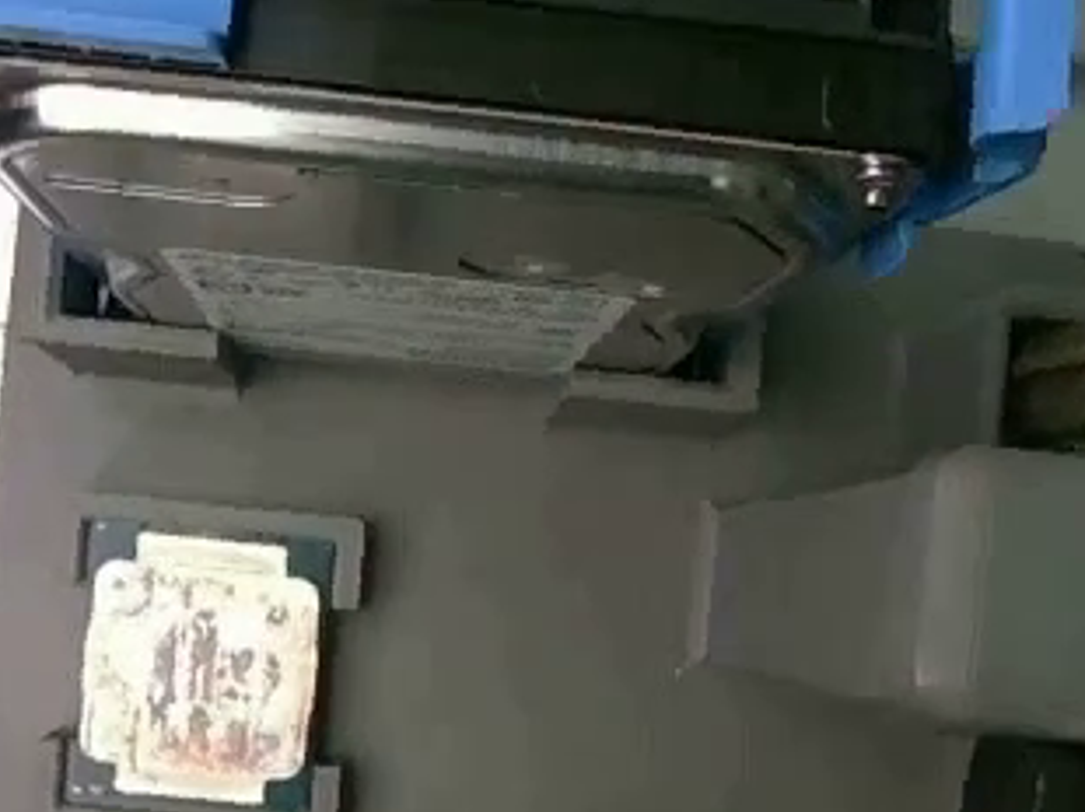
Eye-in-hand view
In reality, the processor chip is four centimetres wide.
